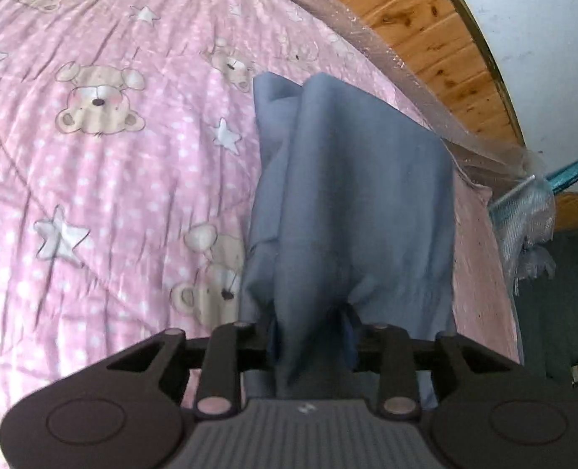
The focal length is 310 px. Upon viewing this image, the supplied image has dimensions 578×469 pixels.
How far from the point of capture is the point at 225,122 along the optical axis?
0.210 meters

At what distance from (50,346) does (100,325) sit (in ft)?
0.085

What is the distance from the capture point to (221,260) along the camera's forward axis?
16.9cm

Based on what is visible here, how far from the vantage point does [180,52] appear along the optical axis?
0.203 meters

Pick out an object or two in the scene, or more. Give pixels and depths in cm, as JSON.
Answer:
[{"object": "pink teddy-bear quilt", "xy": [96, 175], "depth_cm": 13.4}]

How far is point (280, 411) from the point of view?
0.058 m

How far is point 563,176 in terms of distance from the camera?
2.740ft

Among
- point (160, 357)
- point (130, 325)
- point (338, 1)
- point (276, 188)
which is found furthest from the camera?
point (338, 1)

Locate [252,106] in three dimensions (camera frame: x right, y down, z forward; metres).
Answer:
(-0.030, -0.103, 0.238)

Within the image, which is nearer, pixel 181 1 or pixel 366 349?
pixel 366 349

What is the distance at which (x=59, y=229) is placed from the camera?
0.374 feet

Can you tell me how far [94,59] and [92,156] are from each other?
75 mm

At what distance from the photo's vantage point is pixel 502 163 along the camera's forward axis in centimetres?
77.9

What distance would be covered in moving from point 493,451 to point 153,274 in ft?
0.480

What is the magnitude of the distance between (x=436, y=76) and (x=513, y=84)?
9.40 inches

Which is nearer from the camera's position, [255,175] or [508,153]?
[255,175]

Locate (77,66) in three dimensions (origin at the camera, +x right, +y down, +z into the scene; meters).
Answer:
(-0.129, -0.102, 0.138)

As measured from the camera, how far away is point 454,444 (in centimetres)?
4.4
